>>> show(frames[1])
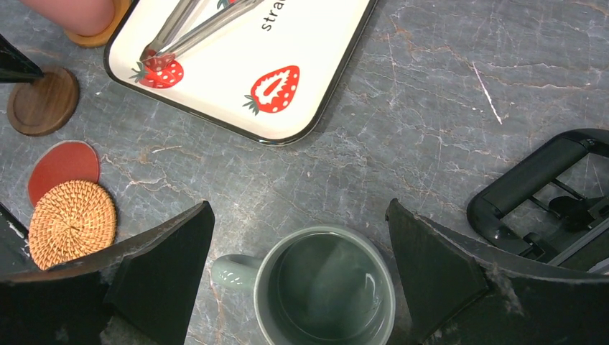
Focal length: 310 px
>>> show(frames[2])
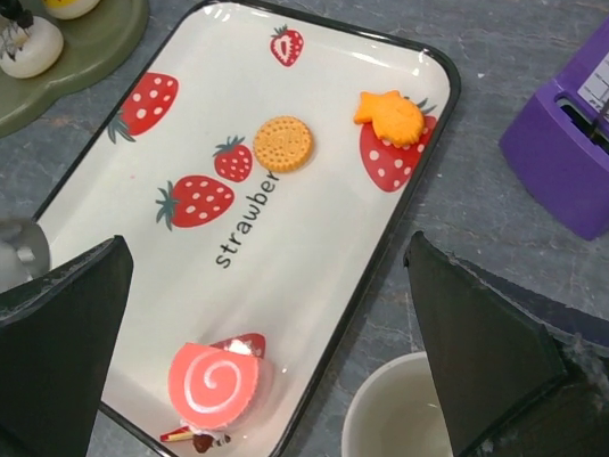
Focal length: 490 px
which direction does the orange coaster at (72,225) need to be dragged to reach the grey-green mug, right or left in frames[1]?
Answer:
right
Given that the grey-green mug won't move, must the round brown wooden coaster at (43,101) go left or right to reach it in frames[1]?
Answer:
right
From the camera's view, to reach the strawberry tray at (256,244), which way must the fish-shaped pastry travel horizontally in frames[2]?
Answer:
left
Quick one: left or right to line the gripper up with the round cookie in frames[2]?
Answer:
right
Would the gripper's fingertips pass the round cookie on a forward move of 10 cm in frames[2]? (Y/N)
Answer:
N
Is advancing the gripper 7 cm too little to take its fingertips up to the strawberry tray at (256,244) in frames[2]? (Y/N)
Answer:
Y
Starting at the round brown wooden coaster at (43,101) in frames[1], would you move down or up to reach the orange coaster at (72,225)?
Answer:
down
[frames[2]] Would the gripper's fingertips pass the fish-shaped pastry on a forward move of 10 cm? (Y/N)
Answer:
N
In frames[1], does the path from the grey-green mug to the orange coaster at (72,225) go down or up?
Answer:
up
